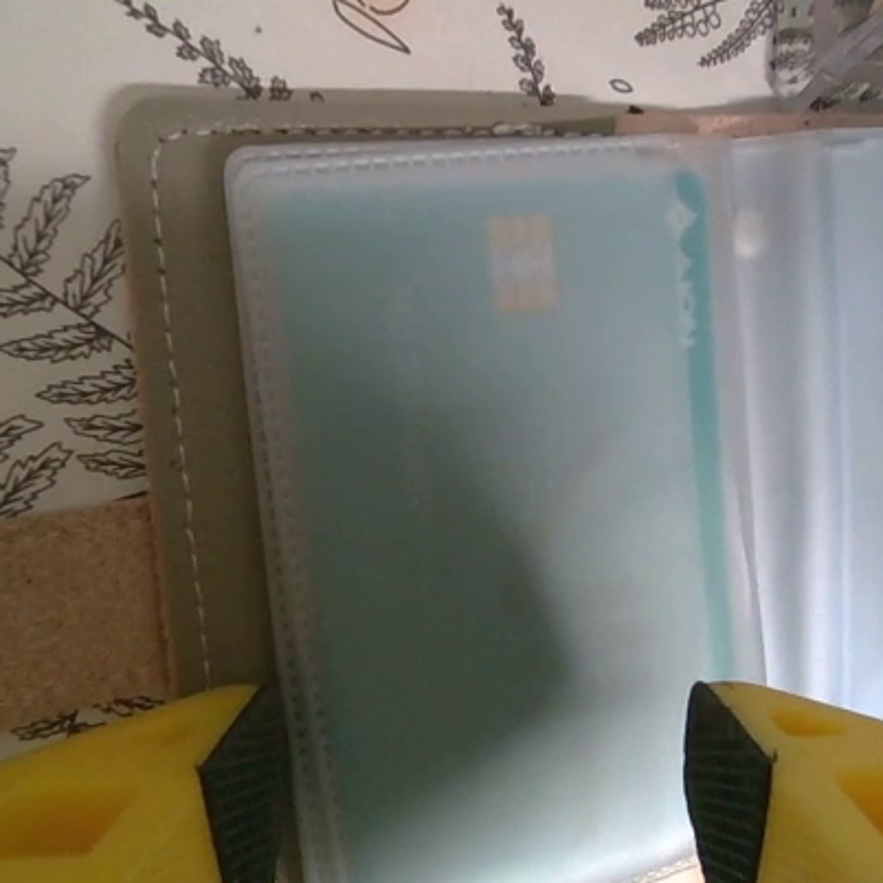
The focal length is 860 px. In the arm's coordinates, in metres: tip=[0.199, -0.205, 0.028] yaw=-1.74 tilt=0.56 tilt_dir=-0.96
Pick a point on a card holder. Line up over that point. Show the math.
Card holder: at (174, 433)
Where the gripper would land: (460, 698)
Error right in the image ≈ -0.031 m
Error up in the image ≈ 0.032 m
Image right, in the arm's axes = (cos(yaw), sin(yaw)) = (cos(-1.74), sin(-1.74)) = (-0.168, -0.986)
Image up, in the arm's axes = (-sin(yaw), cos(yaw)) = (0.986, -0.168)
Move = error right × image right + error up × image up = -0.031 × (-0.168, -0.986) + 0.032 × (0.986, -0.168) = (0.037, 0.025) m
Target = tip + move = (0.199, -0.205) + (0.037, 0.025) = (0.236, -0.180) m
Distance to move = √(0.037² + 0.025²) = 0.045 m
Lined up before moving (within 0.02 m)? 0.045 ≥ 0.02, so no
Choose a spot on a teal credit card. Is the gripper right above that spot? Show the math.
Teal credit card: at (486, 499)
Where the gripper would land: (460, 698)
Error right in the image ≈ 0.003 m
Error up in the image ≈ 0.024 m
Image right, in the arm's axes = (cos(yaw), sin(yaw)) = (cos(-1.74), sin(-1.74)) = (-0.168, -0.986)
Image up, in the arm's axes = (-sin(yaw), cos(yaw)) = (0.986, -0.168)
Move = error right × image right + error up × image up = 0.003 × (-0.168, -0.986) + 0.024 × (0.986, -0.168) = (0.023, -0.007) m
Target = tip + move = (0.199, -0.205) + (0.023, -0.007) = (0.222, -0.212) m
Distance to move = √(0.023² + (-0.007)²) = 0.024 m
Lined up (within 0.02 m)? 0.024 ≥ 0.02, so no
